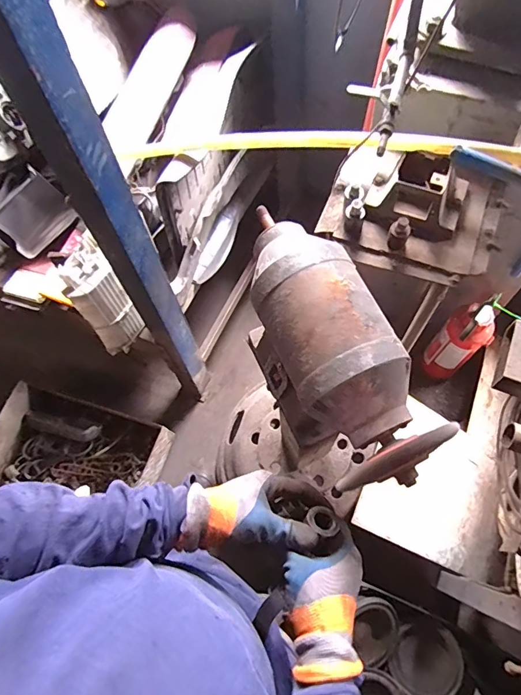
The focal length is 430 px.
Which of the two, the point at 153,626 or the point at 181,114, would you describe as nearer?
the point at 153,626

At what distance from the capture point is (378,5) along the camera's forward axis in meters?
1.157

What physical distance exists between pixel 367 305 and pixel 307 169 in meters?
1.442

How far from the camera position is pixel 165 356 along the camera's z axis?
4.411 feet

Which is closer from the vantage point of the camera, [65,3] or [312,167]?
[65,3]

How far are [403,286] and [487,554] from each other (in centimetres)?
87.7

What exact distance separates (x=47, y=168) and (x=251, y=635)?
4.937ft

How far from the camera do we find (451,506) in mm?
1244

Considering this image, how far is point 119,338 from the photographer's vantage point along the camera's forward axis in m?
1.232

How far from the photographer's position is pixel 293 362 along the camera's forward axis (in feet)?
1.480

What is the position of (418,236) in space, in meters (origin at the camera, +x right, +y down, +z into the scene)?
(0.313, -0.216, 0.836)

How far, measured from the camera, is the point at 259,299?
1.581ft

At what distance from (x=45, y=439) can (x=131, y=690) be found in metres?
1.403

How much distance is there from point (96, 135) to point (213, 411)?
1042 mm

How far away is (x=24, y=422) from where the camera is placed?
62.60 inches

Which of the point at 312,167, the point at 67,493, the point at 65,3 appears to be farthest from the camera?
the point at 312,167

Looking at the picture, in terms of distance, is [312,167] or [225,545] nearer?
[225,545]

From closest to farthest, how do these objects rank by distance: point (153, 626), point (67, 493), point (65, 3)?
point (153, 626), point (67, 493), point (65, 3)

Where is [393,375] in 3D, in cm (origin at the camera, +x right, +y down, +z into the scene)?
(13.3, 2.8, 41.9)

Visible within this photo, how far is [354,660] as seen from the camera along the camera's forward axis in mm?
387

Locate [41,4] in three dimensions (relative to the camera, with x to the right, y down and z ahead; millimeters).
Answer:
(-264, -418, 569)

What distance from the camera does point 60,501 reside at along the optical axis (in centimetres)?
40.1

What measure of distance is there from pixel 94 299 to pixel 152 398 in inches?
24.69
